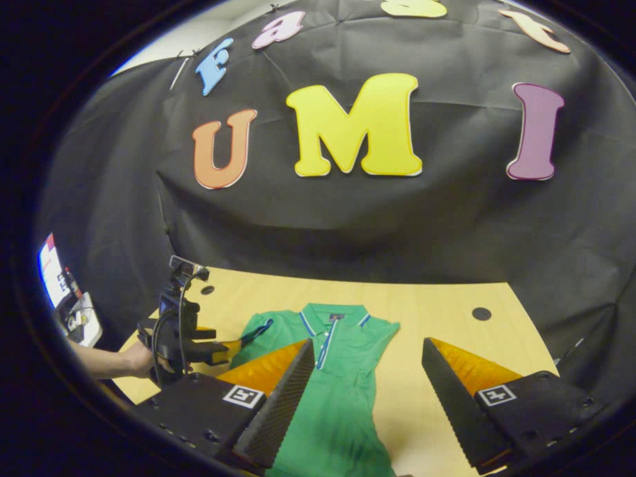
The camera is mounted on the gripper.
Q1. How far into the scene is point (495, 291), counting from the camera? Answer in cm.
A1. Its depth is about 46.5 centimeters.

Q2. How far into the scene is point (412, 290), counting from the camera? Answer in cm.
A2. Its depth is about 56.1 centimeters.

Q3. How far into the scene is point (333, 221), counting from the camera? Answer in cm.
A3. Its depth is about 62.2 centimeters.

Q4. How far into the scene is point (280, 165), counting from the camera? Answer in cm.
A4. Its depth is about 61.0 centimeters.

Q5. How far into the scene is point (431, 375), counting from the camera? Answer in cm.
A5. Its depth is about 10.1 centimeters.

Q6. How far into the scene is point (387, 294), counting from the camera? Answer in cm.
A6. Its depth is about 56.7 centimeters.

